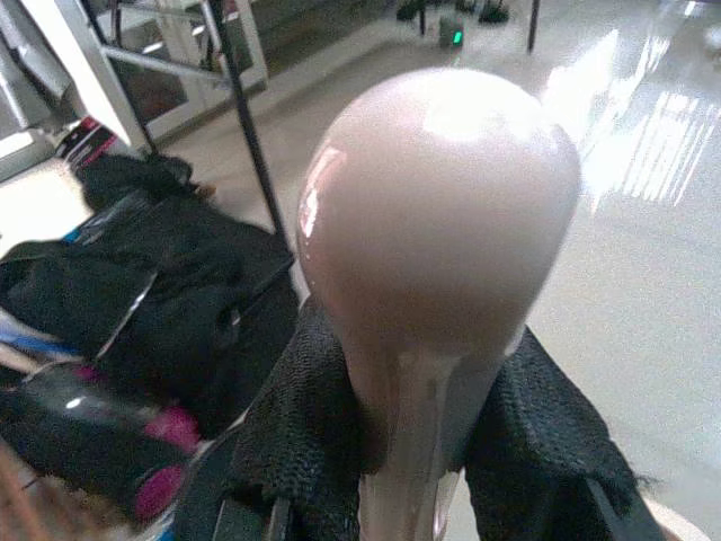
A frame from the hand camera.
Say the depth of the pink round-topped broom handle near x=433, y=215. 5.8 centimetres
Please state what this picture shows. The picture shows a glossy, pinkish-beige object with a rounded top positioned between two black gripper fingers in an indoor space.
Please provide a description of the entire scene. A smooth, pinkish-beige object with a bulbous end stands in the foreground between two dark gripper fingers. To the left are a black fabric item resembling a bag, a dark object with bright pink parts, and a dark metal frame. A pale, shiny floor reflecting bright light extends across the background.
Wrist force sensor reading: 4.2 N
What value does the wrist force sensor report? The wrist force sensor reports 4.2 N.
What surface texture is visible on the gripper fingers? A fine, woven-looking texture
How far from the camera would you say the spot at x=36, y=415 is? 59.7 centimetres
